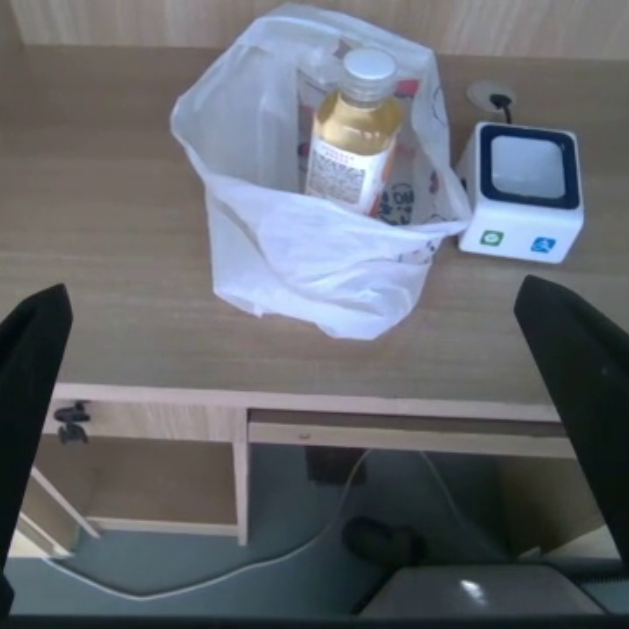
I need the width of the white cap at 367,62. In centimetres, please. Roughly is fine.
approximately 3 cm
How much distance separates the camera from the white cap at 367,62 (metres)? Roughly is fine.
approximately 0.39 m
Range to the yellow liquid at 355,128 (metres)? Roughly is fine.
approximately 0.41 m
